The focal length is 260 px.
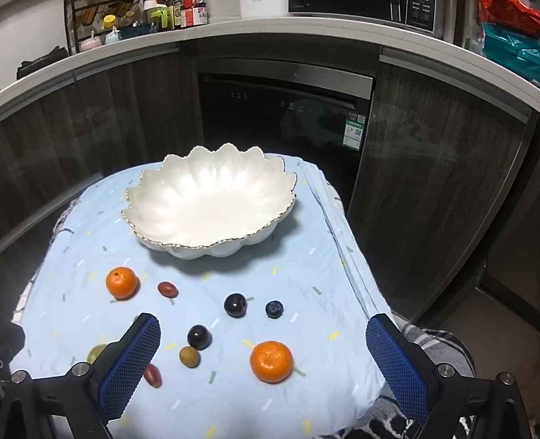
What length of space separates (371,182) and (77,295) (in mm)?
629

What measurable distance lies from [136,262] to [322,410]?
330 mm

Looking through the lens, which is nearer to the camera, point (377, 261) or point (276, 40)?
point (276, 40)

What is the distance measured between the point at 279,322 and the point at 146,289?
0.619 ft

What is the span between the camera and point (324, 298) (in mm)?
311

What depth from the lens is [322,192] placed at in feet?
1.587

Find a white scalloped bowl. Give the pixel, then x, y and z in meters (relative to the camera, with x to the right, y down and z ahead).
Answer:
[209, 201], at (-0.111, -0.033, 0.462)

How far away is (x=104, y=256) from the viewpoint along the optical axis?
36.0 centimetres

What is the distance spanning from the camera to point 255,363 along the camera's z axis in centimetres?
22.4

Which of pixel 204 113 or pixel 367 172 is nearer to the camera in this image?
pixel 367 172

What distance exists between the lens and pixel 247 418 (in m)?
0.197

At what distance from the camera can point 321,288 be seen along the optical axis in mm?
322

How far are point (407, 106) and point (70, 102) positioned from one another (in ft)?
2.727

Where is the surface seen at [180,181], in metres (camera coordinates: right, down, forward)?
(-0.176, -0.077, 0.480)

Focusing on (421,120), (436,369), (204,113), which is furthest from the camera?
(204,113)

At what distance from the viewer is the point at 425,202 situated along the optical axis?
0.491 meters

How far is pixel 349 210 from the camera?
0.655 meters

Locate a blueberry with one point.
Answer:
(274, 309)

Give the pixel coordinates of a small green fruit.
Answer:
[189,356]

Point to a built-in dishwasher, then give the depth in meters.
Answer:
(284, 118), 0.642 meters

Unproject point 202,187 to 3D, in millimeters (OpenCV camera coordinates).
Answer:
(-133, -65, 492)

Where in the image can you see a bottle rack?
(105, 14)
